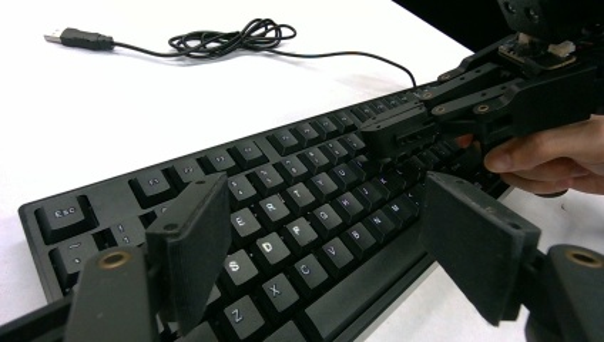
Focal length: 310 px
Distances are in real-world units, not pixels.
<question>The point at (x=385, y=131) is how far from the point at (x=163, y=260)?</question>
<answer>Best guess: 6.1 in.</answer>
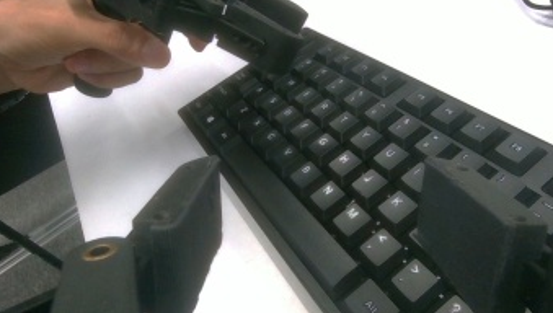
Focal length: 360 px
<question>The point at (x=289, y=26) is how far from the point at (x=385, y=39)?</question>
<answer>Best guess: 3.8 in.</answer>
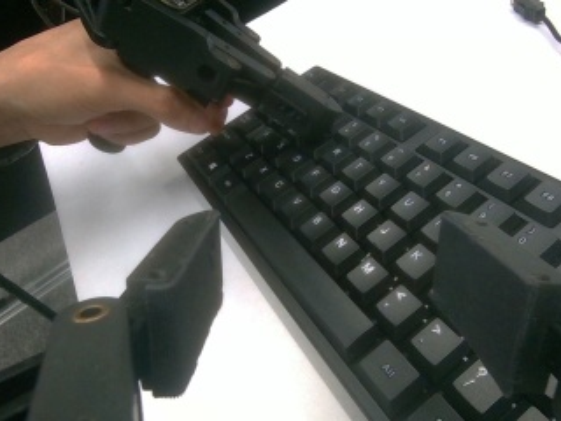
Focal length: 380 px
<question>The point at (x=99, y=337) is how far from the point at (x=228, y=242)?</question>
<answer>Best guess: 6.5 in.</answer>
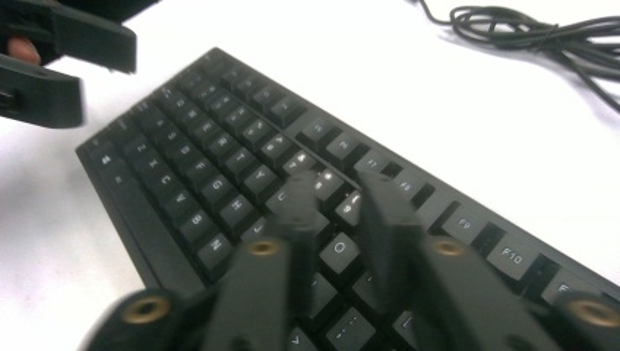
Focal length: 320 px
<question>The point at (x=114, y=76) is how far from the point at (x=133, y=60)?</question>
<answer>Best guess: 5.5 in.</answer>
